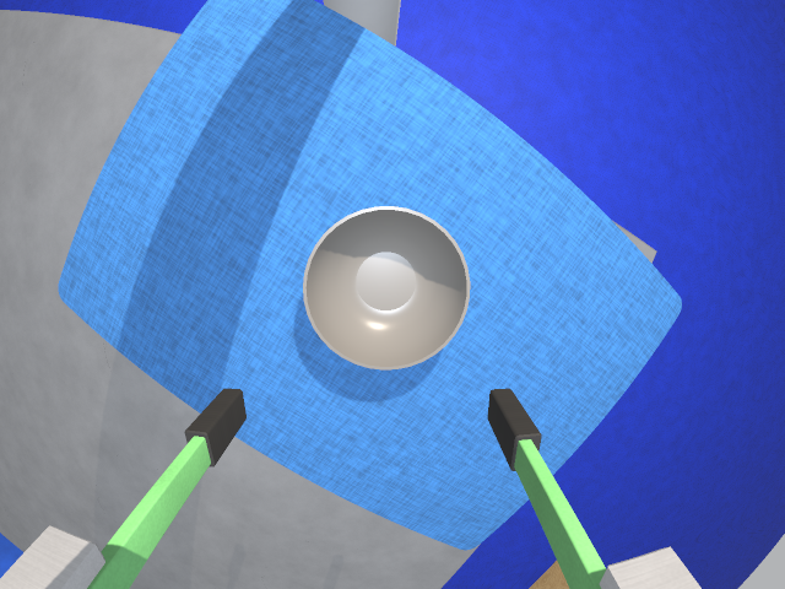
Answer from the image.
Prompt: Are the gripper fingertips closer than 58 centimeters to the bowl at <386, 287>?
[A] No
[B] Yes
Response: [B] Yes

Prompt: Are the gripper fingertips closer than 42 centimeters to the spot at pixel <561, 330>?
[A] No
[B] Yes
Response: [B] Yes

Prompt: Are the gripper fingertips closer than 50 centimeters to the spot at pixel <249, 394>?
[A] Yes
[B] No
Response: [A] Yes

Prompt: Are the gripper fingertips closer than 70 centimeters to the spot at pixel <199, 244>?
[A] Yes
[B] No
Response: [A] Yes

